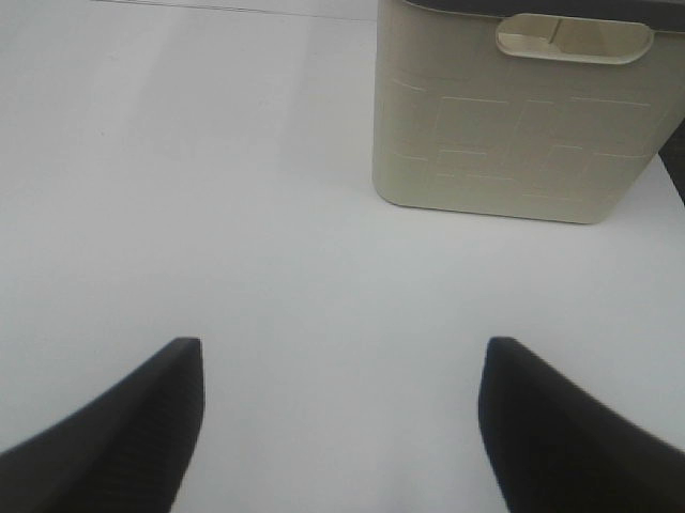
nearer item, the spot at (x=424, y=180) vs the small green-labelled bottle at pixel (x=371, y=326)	No small green-labelled bottle visible
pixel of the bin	(x=514, y=119)
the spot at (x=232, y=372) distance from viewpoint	380 millimetres
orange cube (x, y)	Not in the image
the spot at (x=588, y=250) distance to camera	458 millimetres
